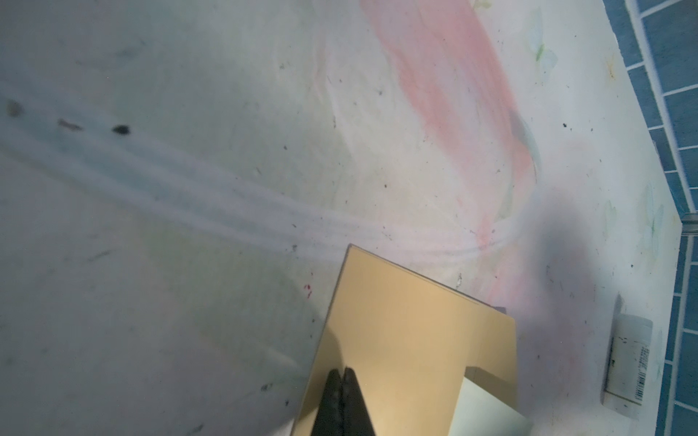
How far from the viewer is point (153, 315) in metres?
0.070

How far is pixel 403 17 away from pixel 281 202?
0.099 meters

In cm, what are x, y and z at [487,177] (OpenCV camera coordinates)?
(8.9, -3.4, 14.7)

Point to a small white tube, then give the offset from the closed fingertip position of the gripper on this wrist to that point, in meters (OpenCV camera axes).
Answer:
(627, 362), offset (0.304, 0.070, 0.162)

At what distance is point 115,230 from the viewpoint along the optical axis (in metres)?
0.065

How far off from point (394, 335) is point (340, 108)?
9.5 centimetres

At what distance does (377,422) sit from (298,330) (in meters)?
0.058

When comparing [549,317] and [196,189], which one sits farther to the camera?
[549,317]

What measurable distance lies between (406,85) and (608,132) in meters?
0.275

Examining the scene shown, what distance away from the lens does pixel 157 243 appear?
7.0 cm

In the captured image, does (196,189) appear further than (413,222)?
No

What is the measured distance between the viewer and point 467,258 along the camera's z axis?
140 millimetres

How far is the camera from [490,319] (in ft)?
0.499

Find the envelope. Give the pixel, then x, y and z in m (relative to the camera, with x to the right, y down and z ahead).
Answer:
(408, 340), at (0.033, 0.046, 0.117)

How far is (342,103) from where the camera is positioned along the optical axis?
9.7 centimetres

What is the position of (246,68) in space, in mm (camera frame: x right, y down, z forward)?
(-30, -52, 80)

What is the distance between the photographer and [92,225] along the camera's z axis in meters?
0.063

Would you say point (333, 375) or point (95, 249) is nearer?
point (95, 249)

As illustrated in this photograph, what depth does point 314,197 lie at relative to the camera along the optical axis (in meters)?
0.093
